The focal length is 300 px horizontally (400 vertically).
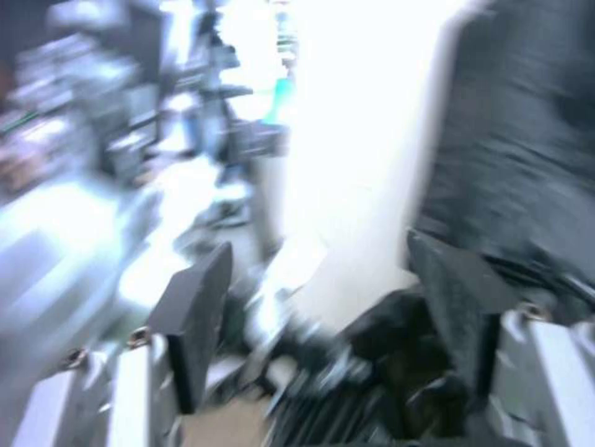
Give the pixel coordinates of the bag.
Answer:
(515, 154)

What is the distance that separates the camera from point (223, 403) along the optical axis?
79.1cm
